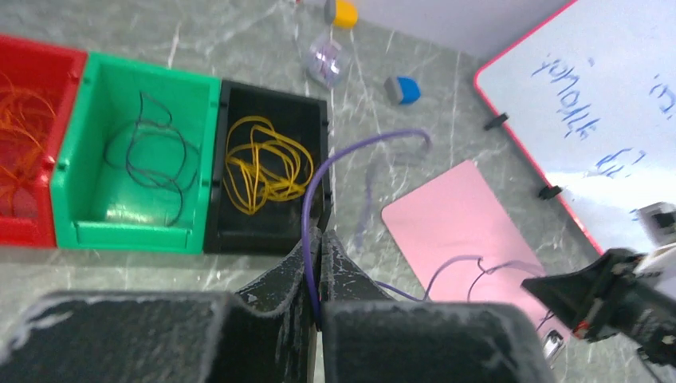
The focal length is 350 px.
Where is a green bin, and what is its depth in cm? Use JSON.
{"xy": [130, 185], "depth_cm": 36.6}
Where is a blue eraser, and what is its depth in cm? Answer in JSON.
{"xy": [402, 89], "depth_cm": 54.8}
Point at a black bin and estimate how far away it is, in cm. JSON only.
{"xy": [254, 239], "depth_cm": 35.4}
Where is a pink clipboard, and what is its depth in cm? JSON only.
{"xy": [446, 221], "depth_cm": 51.0}
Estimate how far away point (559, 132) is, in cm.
57.3
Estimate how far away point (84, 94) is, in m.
0.308
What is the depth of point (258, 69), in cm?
48.7
